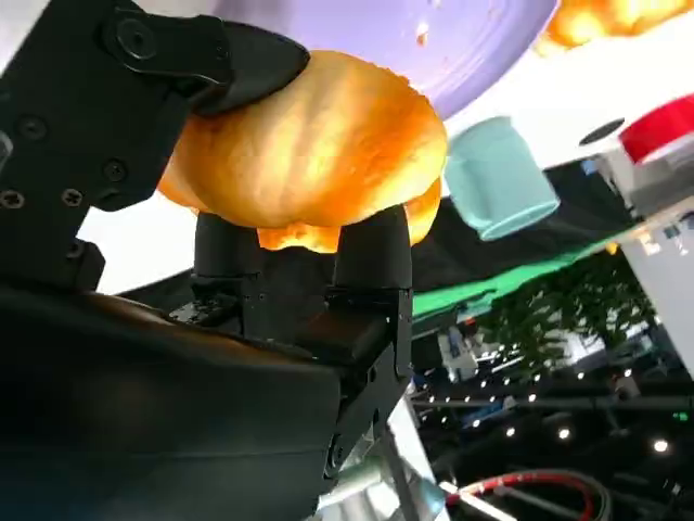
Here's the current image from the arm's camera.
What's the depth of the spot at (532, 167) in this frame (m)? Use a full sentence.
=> The camera sees the spot at (532, 167) at a depth of 0.39 m.
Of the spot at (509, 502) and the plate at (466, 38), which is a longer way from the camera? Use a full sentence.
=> Of the spot at (509, 502) and the plate at (466, 38), the more distant from the viewpoint is the spot at (509, 502).
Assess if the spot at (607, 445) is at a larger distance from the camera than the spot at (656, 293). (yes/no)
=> yes
